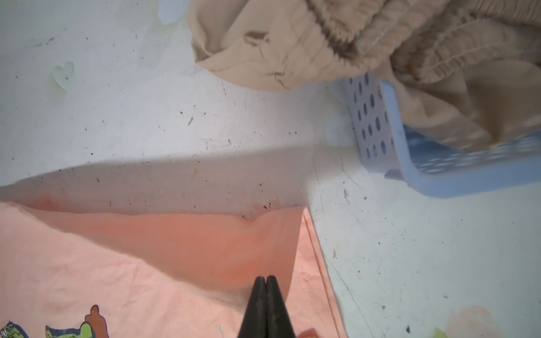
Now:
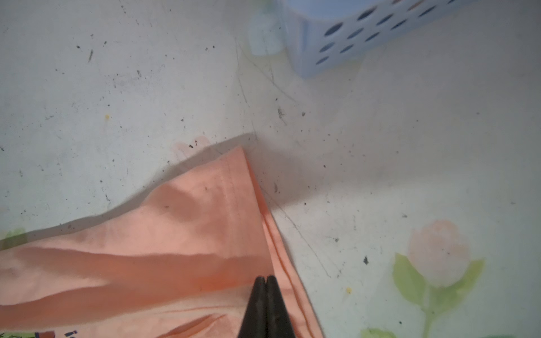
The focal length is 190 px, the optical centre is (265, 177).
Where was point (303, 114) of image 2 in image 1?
[365, 198]
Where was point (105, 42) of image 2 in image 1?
[205, 113]
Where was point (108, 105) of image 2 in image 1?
[198, 161]
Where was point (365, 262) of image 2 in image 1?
[407, 331]
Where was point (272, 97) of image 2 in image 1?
[340, 180]
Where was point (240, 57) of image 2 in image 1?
[316, 144]
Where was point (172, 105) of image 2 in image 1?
[254, 171]
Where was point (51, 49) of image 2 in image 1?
[158, 110]
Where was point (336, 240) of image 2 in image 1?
[383, 307]
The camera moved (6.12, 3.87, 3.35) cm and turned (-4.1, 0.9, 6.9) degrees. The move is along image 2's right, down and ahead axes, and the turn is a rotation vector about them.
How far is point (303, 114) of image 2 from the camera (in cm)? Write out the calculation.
In image 1: (365, 198)
Lens distortion: small
Corrected for the turn = (365, 198) rotated by (4.1, -0.9, -6.9) degrees = (362, 172)
Disparity in x = 362 - 303 = 59 px
Pixels from centre = 362 - 265 = 97 px
Depth = (focal length · move right - pixels from centre · move ahead) / disparity = (190 · 6.12 - 97 · 3.35) / 59 = (1162.8 - 324.95) / 59 = 837.85 / 59 = 14.2 cm
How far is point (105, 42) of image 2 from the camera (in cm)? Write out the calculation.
In image 1: (205, 113)
Lens distortion: small, but non-square pixels can throw off triangulation
Depth by eye ≈ 16.2 cm
